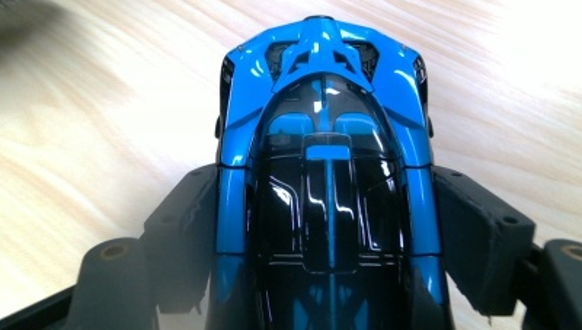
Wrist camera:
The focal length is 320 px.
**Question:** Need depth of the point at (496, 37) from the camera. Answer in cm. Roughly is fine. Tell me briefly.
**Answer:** The camera is 18 cm from the point at (496, 37).

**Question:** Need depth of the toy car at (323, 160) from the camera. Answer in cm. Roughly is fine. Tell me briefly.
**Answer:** The camera is 8 cm from the toy car at (323, 160).

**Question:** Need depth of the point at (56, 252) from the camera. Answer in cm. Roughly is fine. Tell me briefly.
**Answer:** The camera is 15 cm from the point at (56, 252).

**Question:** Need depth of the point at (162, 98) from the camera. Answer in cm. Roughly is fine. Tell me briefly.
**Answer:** The camera is 18 cm from the point at (162, 98).

